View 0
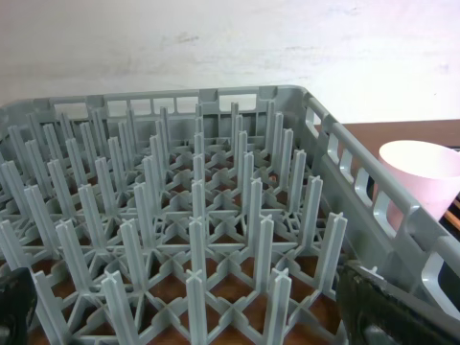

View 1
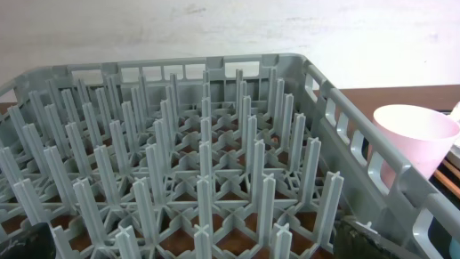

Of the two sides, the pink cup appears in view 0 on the right.
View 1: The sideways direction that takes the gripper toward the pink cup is right.
